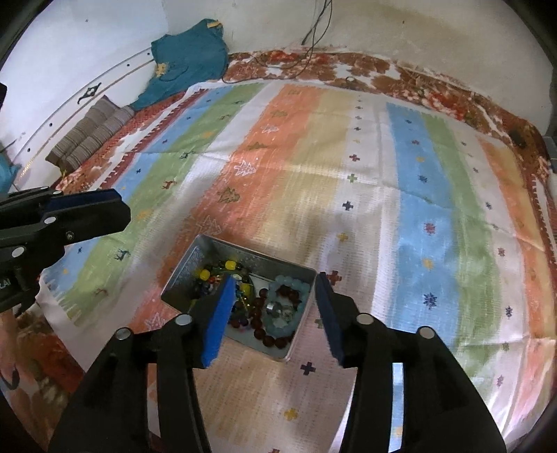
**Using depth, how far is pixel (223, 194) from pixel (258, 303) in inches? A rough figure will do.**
7 inches.

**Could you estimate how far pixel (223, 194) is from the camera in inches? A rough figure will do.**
14 inches.

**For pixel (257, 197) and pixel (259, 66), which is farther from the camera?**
Pixel (259, 66).

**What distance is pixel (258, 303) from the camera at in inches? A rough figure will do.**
10 inches.

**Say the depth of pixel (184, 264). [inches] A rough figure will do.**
9 inches.

